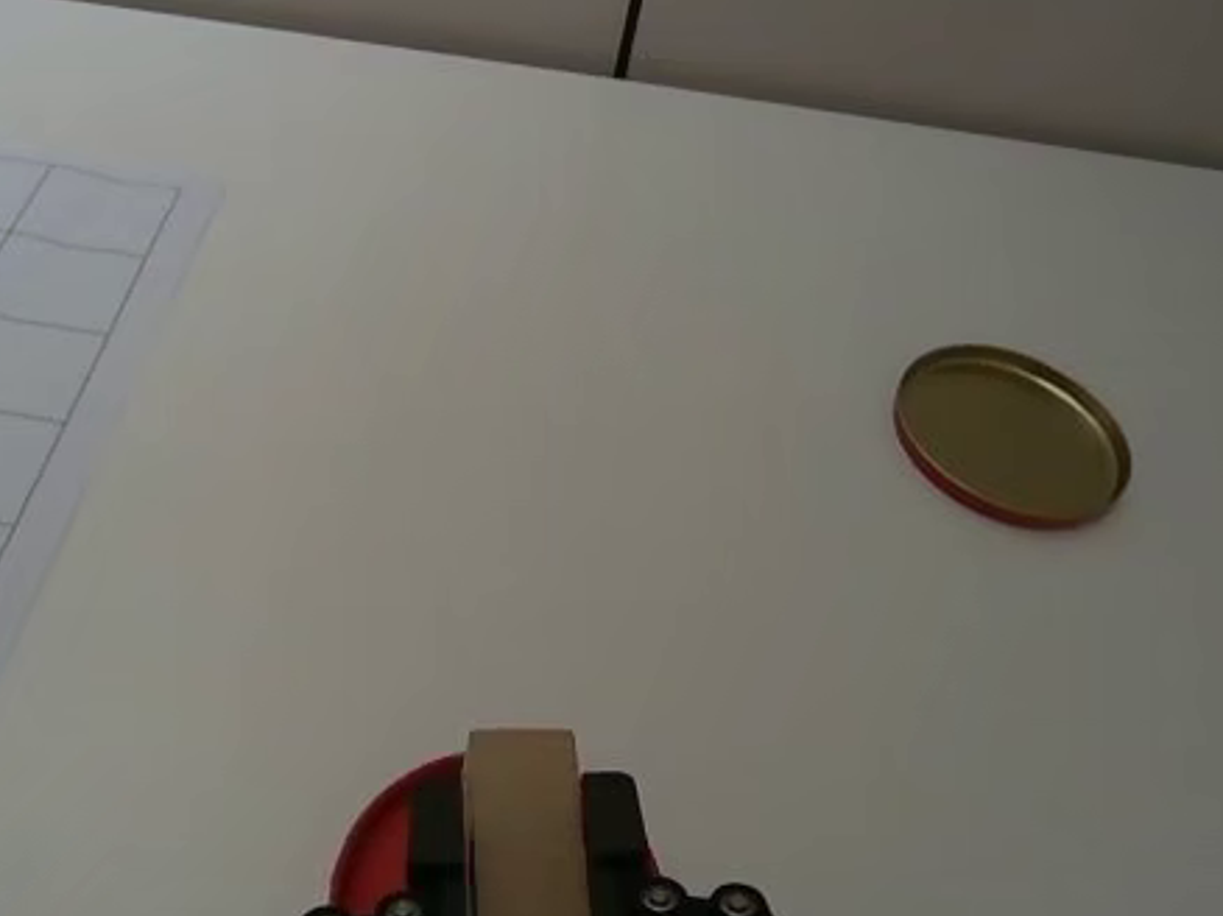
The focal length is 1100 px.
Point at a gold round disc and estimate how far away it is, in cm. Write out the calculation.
Location: (1009, 437)
Edges: (905, 373), (1116, 500)
Size in pixels = √((1116 - 905)² + (500 - 373)²) = 246 px
Physical size ≈ 6.6 cm
Distance = focal length × physical size / size in pixels = 1100 × 6.6 / 246 = 29.5 cm
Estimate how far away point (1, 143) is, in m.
0.330
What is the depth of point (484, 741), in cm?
17.6
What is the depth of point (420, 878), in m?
0.157
